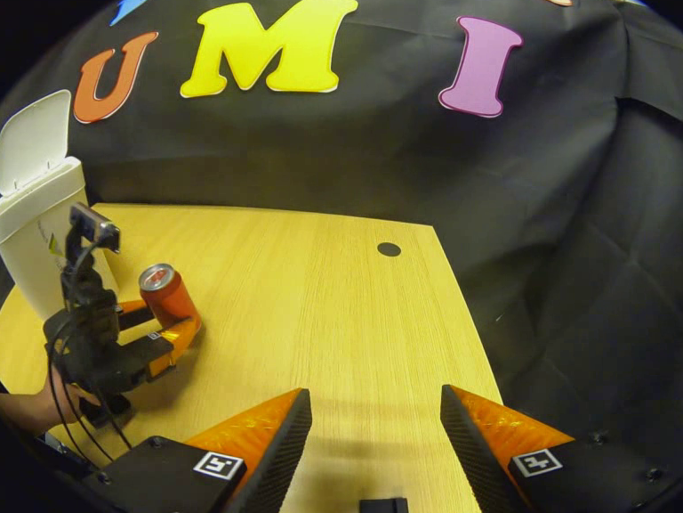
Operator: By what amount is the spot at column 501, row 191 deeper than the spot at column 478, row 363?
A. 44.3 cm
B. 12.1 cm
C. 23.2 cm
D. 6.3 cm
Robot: C
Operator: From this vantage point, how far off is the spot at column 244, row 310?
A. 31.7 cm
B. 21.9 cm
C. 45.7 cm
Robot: C
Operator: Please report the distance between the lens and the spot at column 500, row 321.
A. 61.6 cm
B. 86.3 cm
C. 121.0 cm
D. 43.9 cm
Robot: B
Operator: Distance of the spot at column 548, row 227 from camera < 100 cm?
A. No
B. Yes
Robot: B
